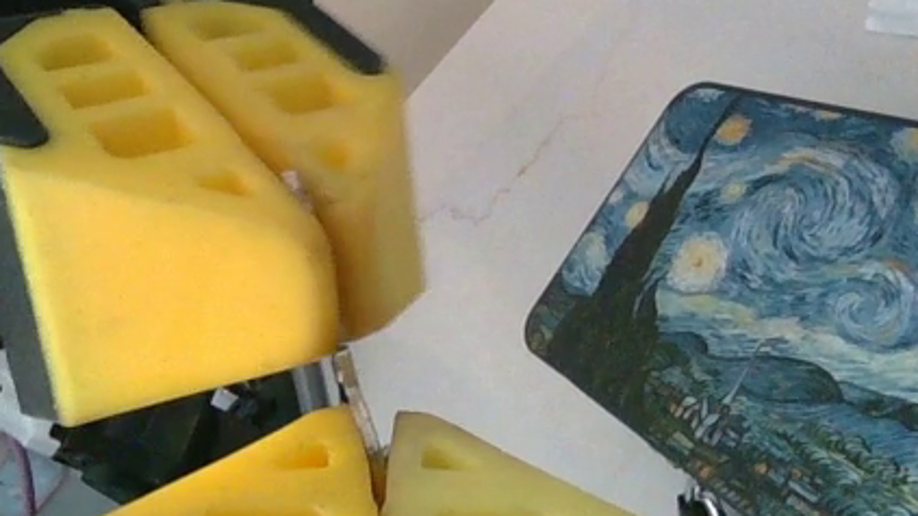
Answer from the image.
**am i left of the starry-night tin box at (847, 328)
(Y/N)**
Y

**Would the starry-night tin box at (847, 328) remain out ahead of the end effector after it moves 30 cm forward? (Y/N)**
N

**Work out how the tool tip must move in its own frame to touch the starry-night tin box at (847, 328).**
13.3 cm right / 7.9 cm down / 12.4 cm forward

